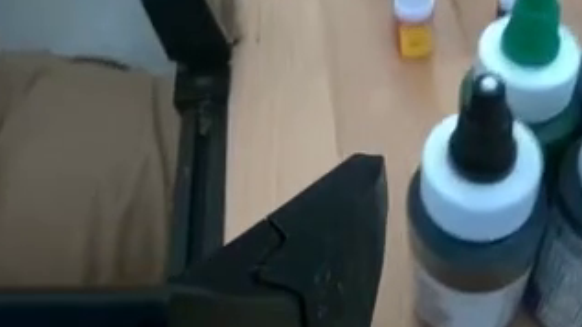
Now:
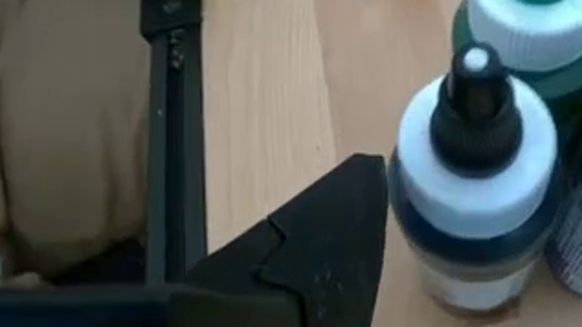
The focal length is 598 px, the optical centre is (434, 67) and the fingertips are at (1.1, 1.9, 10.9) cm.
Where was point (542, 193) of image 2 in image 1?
[533, 202]
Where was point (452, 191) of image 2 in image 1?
[461, 192]
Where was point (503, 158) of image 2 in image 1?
[504, 168]
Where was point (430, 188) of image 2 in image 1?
[443, 188]
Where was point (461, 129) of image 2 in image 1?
[473, 138]
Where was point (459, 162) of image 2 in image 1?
[469, 167]
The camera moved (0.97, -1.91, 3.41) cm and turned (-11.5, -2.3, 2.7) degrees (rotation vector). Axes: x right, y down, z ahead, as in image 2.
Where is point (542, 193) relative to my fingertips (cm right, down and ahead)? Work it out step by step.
Match in image 1: (533, 202)
Lens distortion: small
Corrected for the turn = (533, 202) rotated by (11.5, 2.3, -2.7) degrees = (559, 75)
Disparity in y = 75 − 193 = -118 px
Pixels from centre = 75 − 67 = 8 px
Depth = (focal length × move down − pixels from centre × move ahead) / disparity = (598 × (-1.91) − 8 × 3.41) / (-118) = (-1142.18 − 27.28) / (-118) = -1169.46 / (-118) = 9.9 cm
Right of the camera = (x − centre x) × depth / focal length = (542 − 434) × 9.9 / 598 = 1.8 cm
Down from the camera = (y − centre y) × depth / focal length = (193 − 67) × 9.9 / 598 = 2.1 cm
From the fingertips = (right, down, depth) − fingertips = (1.8, 2.1, 9.9) − (1.1, 1.9, 10.9) = (0.7, 0.2, -1.0) cm
Between the fingers? yes
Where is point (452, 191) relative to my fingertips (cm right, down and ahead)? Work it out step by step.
Match in image 1: (461, 192)
Lens distortion: small
Corrected for the turn = (461, 192) rotated by (11.5, 2.3, -2.7) degrees = (487, 68)
Disparity in y = 68 − 191 = -123 px
Pixels from centre = 68 − 67 = 1 px
Depth = (focal length × move down − pixels from centre × move ahead) / disparity = (598 × (-1.91) − 1 × 3.41) / (-123) = (-1142.18 − 3.41) / (-123) = -1145.59 / (-123) = 9.3 cm
Right of the camera = (x − centre x) × depth / focal length = (452 − 434) × 9.3 / 598 = 0.3 cm
Down from the camera = (y − centre y) × depth / focal length = (191 − 67) × 9.3 / 598 = 1.9 cm
From the fingertips = (right, down, depth) − fingertips = (0.3, 1.9, 9.3) − (1.1, 1.9, 10.9) = (-0.8, 0.0, -1.6) cm
Between the fingers? yes
